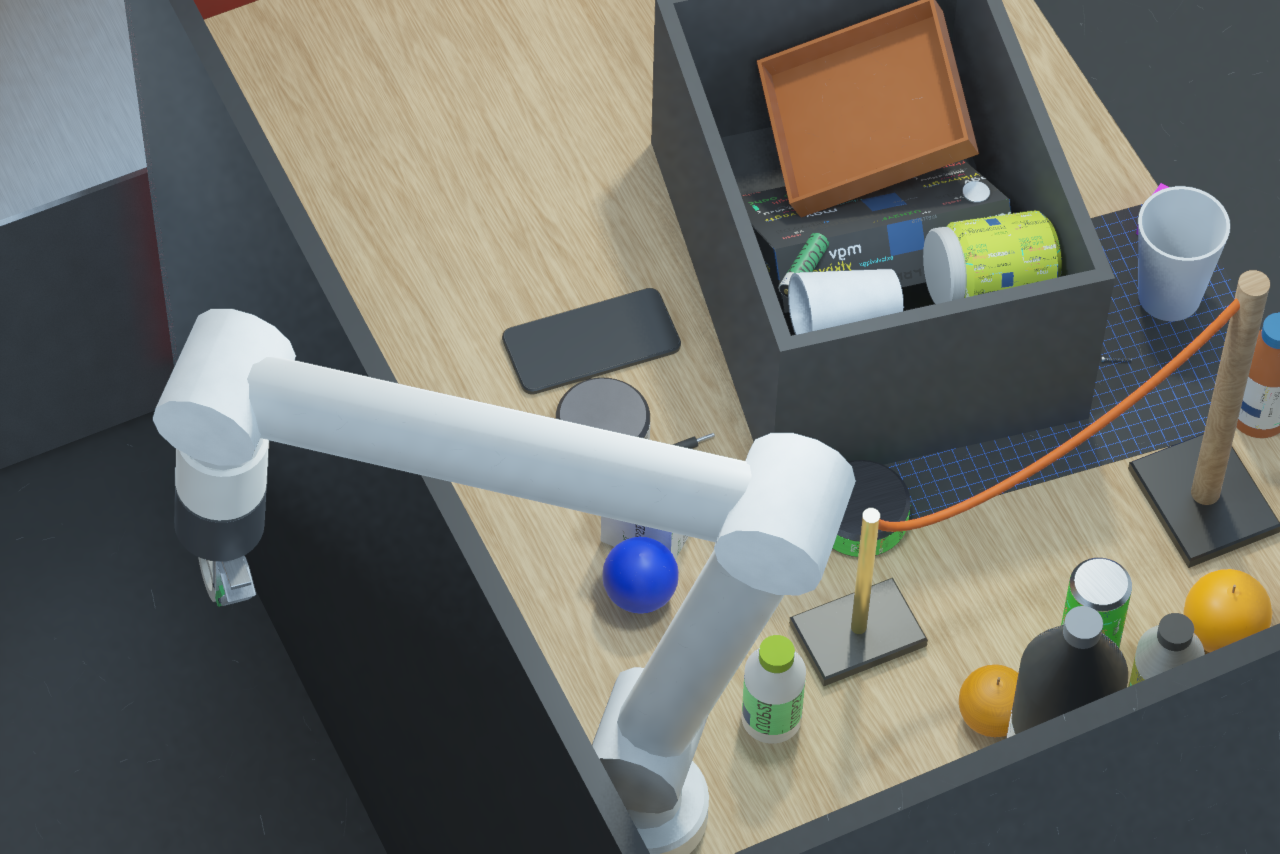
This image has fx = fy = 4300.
From where the camera is, is the phone seen at (x=591, y=341) the more distant one compared to the point at (x=1175, y=179)? Yes or no?

No.

What's the range from the camera to the coin seen at (x=976, y=192)?

3.83 m.

Find the distance between the phone seen at (x=591, y=341) and the point at (x=702, y=273).

0.12 m.

Calculate the distance from the point at (x=1181, y=229) to the ball seen at (x=640, y=575).

0.62 m.

Which is nearer to the camera, would you say: the point at (x=1050, y=20) or the ball seen at (x=640, y=575)?

The ball seen at (x=640, y=575).

What's the z-distance of the tray seen at (x=867, y=107) from the camera?

3.88 m.

